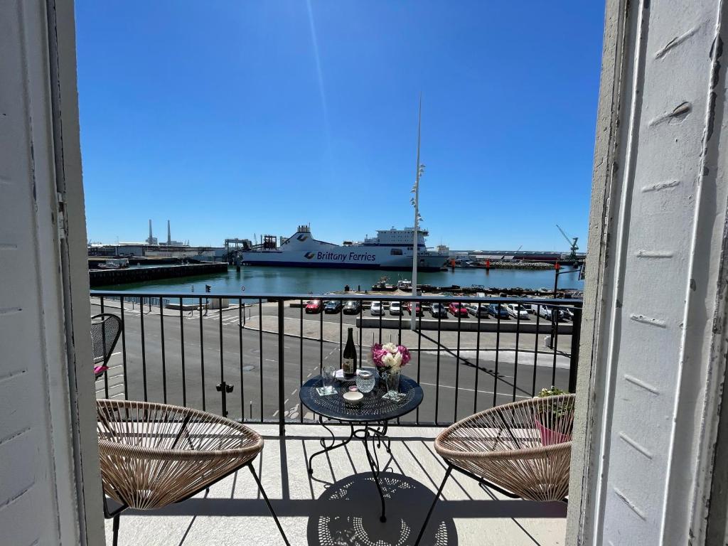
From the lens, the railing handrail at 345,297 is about 238.2 cm away.
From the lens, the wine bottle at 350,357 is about 212.7 cm away.
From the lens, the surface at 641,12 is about 146.0 cm away.
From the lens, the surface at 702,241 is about 138.6 cm away.
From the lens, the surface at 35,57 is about 146.9 cm away.
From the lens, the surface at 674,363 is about 141.4 cm away.
